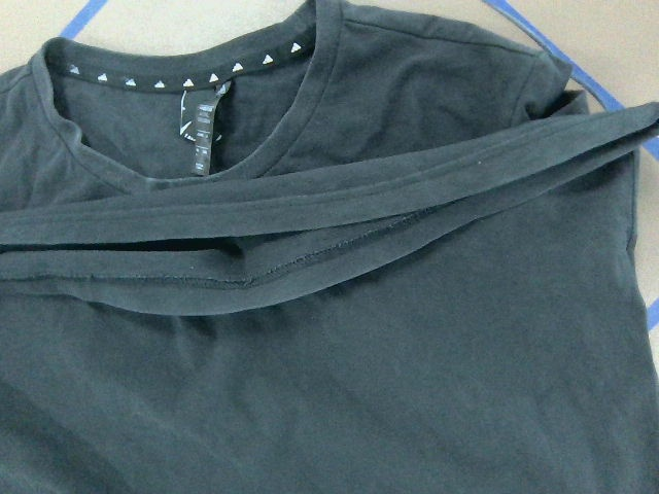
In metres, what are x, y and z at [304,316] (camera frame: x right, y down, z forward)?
(-0.016, 0.043, 0.288)

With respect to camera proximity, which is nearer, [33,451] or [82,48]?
[33,451]

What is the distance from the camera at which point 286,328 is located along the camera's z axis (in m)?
0.288

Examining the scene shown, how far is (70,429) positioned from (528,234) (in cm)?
30.4

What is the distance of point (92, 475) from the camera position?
28.8cm

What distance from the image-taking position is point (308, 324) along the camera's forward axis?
28.7 cm

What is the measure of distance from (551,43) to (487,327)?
0.583ft

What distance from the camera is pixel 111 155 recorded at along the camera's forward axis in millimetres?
313

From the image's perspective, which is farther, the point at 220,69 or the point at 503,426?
the point at 220,69

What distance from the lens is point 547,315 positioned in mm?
282

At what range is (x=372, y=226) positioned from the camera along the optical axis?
275 mm

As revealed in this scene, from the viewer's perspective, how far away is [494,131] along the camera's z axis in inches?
11.20

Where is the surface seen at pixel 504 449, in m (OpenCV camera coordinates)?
(0.096, 0.113, 0.265)

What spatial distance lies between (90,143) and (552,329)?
314mm

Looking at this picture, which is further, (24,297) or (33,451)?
(24,297)

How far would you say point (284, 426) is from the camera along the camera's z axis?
27.9 cm

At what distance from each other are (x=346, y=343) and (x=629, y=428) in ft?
0.534

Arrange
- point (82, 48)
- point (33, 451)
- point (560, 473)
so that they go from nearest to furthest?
point (560, 473)
point (33, 451)
point (82, 48)

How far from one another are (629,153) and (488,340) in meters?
0.134

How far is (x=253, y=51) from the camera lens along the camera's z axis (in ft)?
0.993

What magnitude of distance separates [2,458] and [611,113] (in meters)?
0.401

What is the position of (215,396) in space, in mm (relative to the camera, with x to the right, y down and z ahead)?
(-69, 90, 284)

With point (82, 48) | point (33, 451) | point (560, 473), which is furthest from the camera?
point (82, 48)
